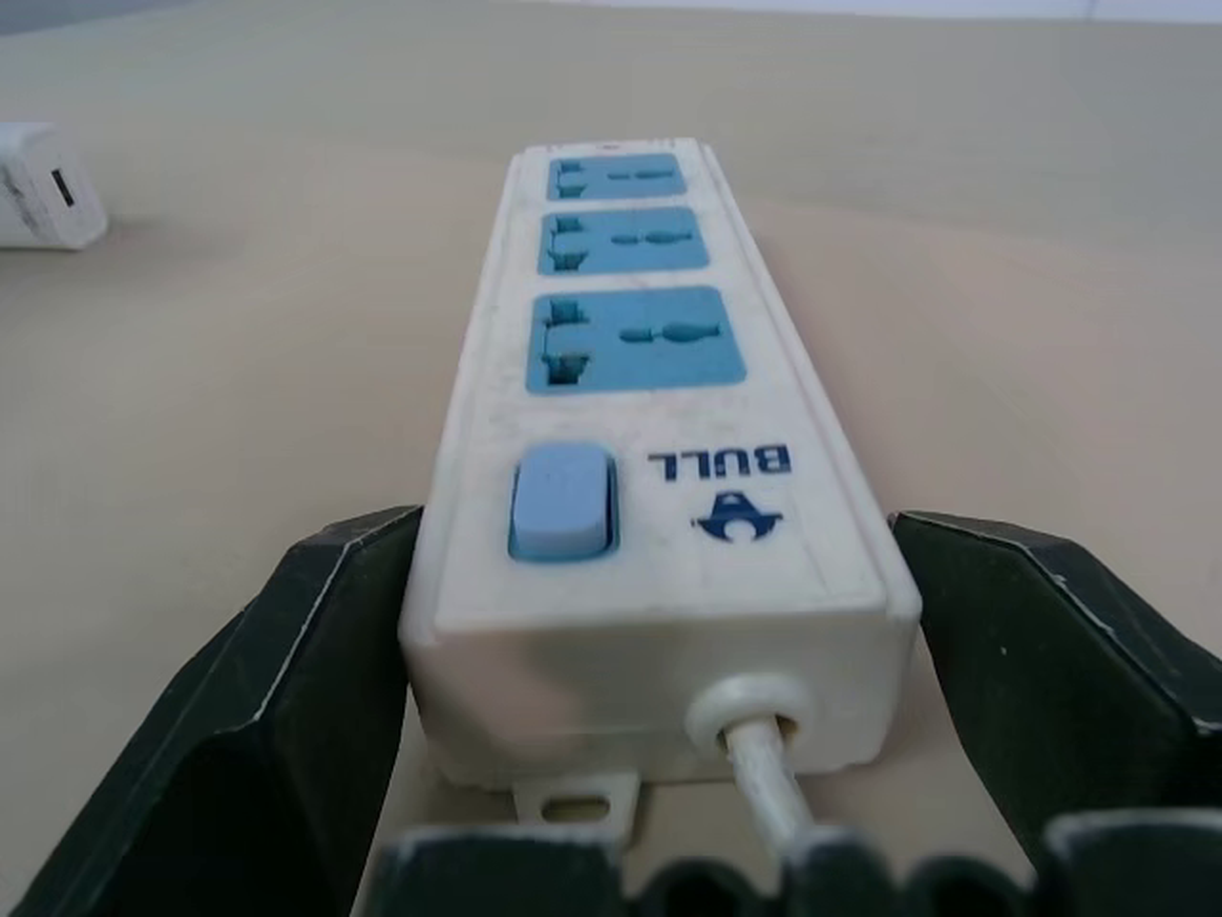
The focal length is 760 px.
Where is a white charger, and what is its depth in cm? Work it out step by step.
Location: (42, 186)
Edges: (54, 128), (54, 249)
Size in pixels = 249 - 128 = 121 px
Actual size ≈ 3.5 cm
Depth = focal length × actual size / size in pixels = 760 × 3.5 / 121 = 22.0 cm
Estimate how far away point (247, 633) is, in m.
0.065
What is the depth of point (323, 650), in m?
0.066
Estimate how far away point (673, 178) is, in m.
0.175
